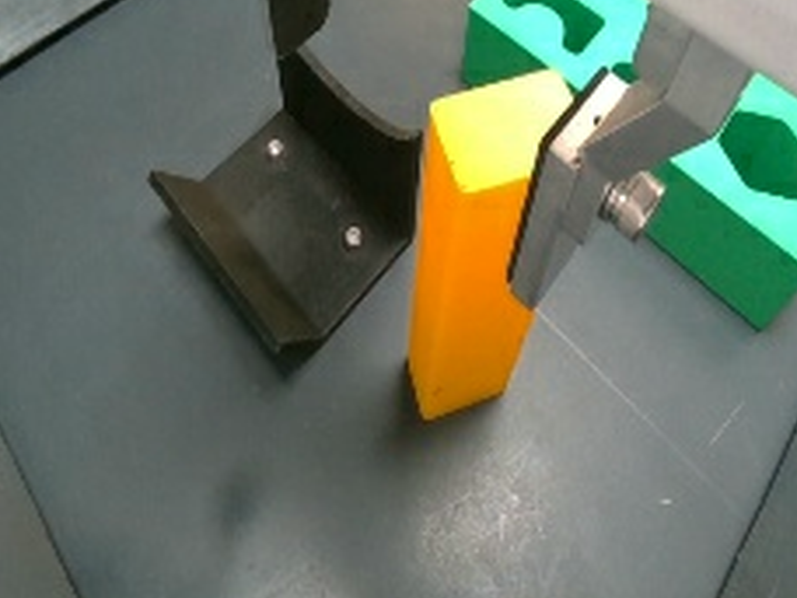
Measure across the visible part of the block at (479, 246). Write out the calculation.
Real size ≈ 14.5 cm
Edge pixels: (456, 408), (502, 86)
Apparent size = √((502 − 456)² + (408 − 86)²) = 325 px
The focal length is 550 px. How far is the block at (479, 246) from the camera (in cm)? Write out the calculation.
Depth = focal length × real size / apparent size = 550 × 14.5 / 325 = 24.5 cm
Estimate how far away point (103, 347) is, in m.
0.312
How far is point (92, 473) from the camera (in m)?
0.282
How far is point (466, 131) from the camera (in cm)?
18.2
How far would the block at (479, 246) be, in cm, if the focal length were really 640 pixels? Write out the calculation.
Depth = focal length × real size / apparent size = 640 × 14.5 / 325 = 28.6 cm
